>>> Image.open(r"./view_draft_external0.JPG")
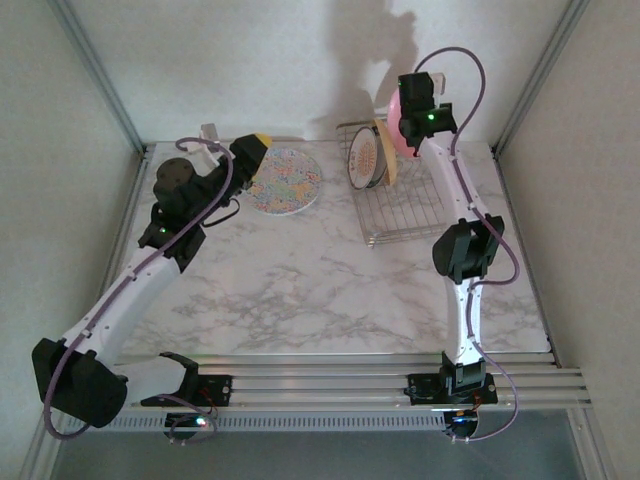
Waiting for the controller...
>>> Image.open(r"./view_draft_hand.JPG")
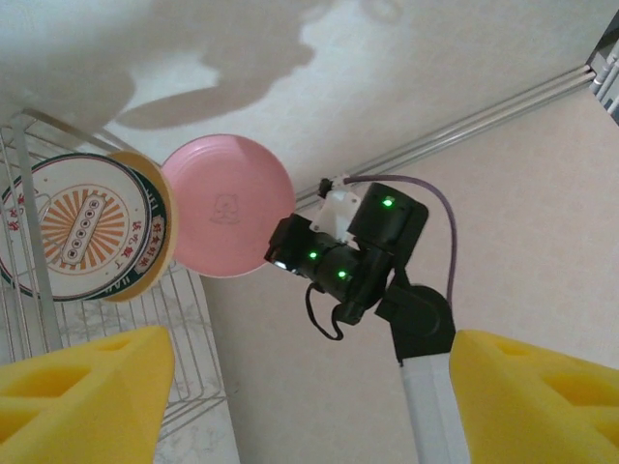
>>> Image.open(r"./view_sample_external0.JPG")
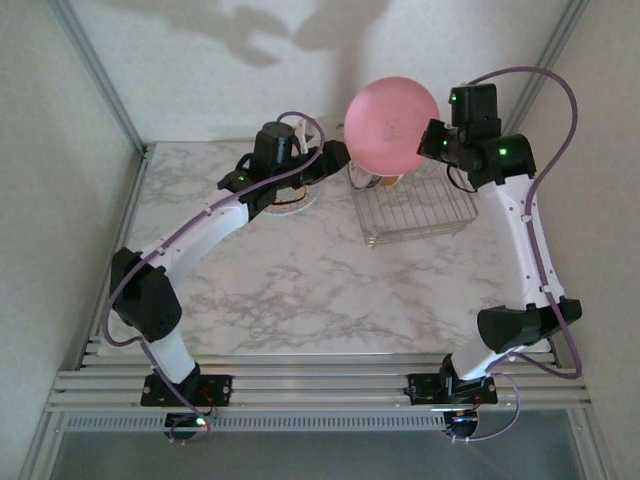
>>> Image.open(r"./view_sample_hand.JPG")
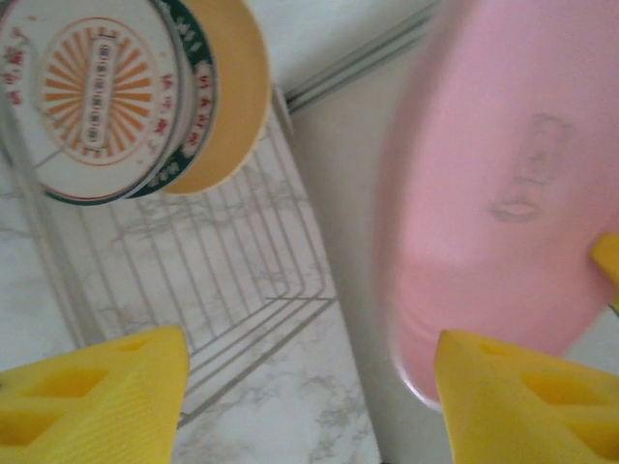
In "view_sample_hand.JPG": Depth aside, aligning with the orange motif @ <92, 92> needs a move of 18 cm left and 2 cm up.
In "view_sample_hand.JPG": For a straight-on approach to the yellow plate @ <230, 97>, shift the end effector 7 cm left and 1 cm up.
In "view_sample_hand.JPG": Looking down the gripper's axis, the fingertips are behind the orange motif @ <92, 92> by 24 cm.
